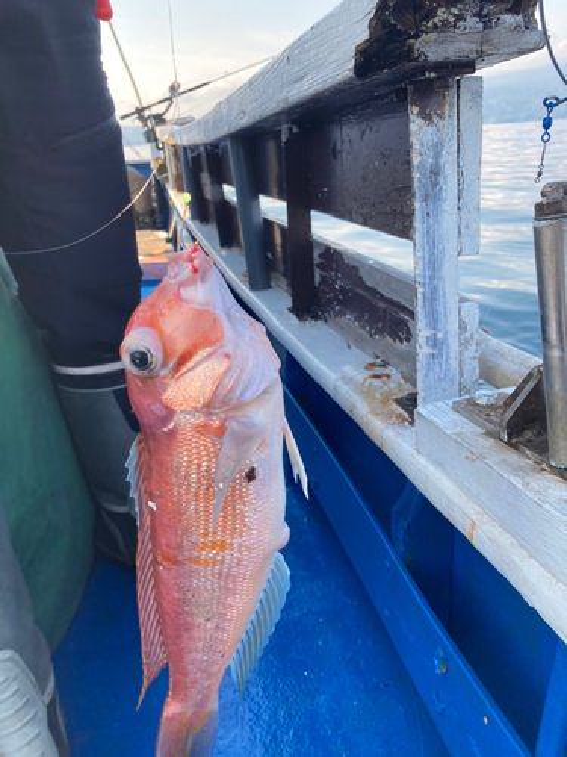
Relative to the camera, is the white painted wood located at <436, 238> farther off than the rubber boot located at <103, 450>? no
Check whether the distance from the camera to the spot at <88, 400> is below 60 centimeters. no
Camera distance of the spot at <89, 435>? 107.0 centimeters
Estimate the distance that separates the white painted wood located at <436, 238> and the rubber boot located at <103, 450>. 62.7 centimeters
